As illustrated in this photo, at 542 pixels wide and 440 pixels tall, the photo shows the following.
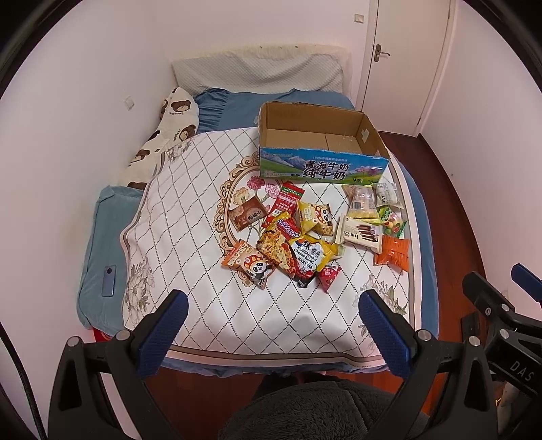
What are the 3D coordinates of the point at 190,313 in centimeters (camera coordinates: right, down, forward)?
(-18.3, 19.7, 42.7)

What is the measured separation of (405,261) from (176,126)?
148.9 cm

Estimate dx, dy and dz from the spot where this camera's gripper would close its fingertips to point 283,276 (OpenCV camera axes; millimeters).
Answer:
(29, 74, 332)

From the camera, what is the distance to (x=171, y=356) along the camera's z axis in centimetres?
41.8

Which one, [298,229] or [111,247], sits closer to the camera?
[298,229]

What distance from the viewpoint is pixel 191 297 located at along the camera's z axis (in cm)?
43.8

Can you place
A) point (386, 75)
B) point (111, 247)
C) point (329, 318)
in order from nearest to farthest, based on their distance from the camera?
1. point (329, 318)
2. point (111, 247)
3. point (386, 75)

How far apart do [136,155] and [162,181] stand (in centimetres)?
72.9

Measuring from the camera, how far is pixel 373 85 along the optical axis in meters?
1.41

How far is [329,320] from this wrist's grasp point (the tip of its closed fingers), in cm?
33.7

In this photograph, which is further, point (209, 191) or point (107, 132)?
point (107, 132)

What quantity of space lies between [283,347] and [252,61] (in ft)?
5.90

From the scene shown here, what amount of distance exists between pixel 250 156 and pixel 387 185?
0.40 meters

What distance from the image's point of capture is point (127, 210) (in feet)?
2.74

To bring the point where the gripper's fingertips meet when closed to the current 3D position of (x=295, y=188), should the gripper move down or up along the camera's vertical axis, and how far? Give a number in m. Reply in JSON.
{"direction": "up", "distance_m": 0.140}

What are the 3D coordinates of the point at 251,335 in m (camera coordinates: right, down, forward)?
(-0.042, 0.236, 0.412)

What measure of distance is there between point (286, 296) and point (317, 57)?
170.8 centimetres

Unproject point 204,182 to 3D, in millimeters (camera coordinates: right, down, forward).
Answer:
(-193, -135, 575)

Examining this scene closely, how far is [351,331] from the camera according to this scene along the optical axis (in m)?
0.39

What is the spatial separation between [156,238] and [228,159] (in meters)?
0.31

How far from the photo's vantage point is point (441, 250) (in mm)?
1195

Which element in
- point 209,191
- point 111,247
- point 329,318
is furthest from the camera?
point 111,247

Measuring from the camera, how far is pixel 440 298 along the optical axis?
3.343ft

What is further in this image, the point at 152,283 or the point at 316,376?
the point at 316,376

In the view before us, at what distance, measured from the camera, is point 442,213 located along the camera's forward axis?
1.36 m

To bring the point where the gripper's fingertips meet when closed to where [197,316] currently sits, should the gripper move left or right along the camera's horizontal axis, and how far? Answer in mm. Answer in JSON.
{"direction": "left", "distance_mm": 167}

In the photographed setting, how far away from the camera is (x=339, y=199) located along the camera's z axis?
51.1 centimetres
